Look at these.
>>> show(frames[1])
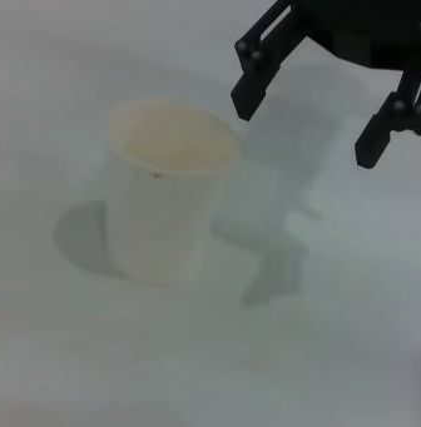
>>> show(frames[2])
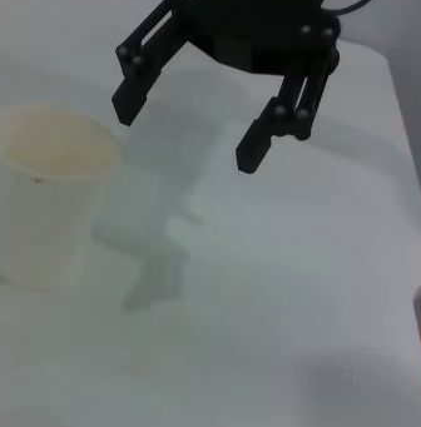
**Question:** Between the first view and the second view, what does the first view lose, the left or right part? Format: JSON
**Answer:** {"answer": "right"}

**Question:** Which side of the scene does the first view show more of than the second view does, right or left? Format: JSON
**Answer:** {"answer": "left"}

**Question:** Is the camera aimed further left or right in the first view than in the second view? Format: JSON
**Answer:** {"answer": "left"}

